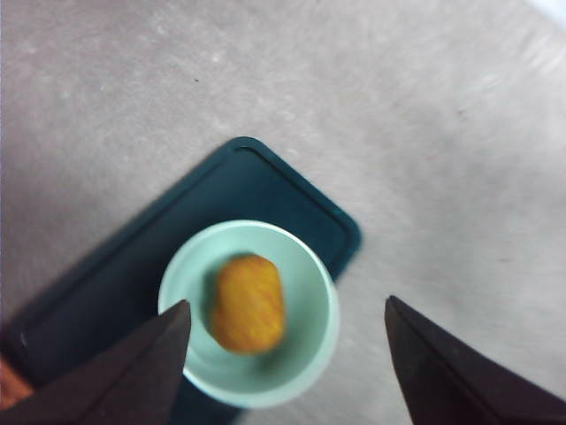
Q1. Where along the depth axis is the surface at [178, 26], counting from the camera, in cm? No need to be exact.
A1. approximately 45 centimetres

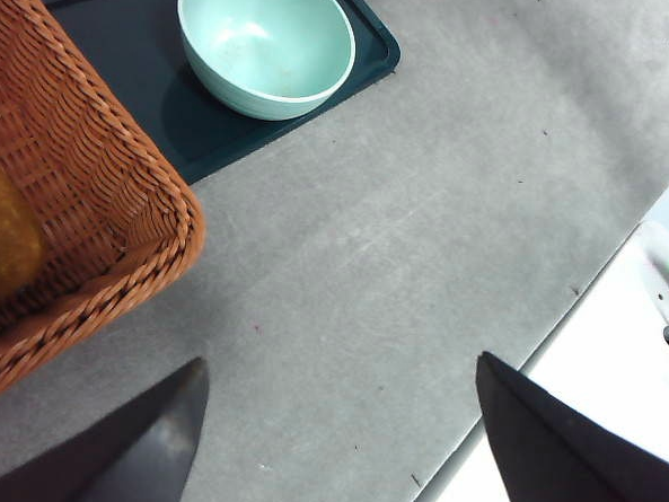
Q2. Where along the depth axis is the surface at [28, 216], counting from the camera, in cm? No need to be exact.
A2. approximately 26 centimetres

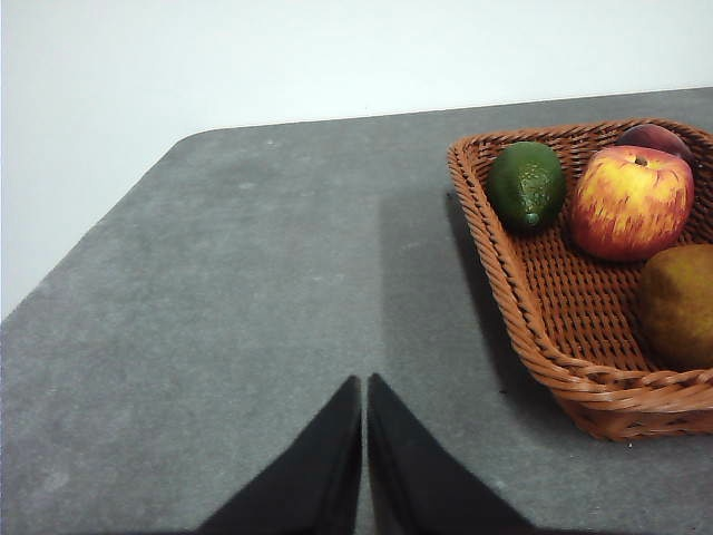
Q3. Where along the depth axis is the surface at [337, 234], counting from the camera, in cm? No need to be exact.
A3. approximately 43 centimetres

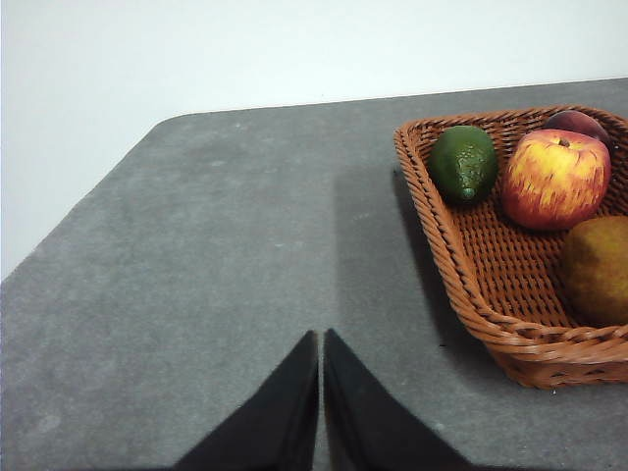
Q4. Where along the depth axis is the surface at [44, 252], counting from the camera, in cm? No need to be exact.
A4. approximately 40 centimetres

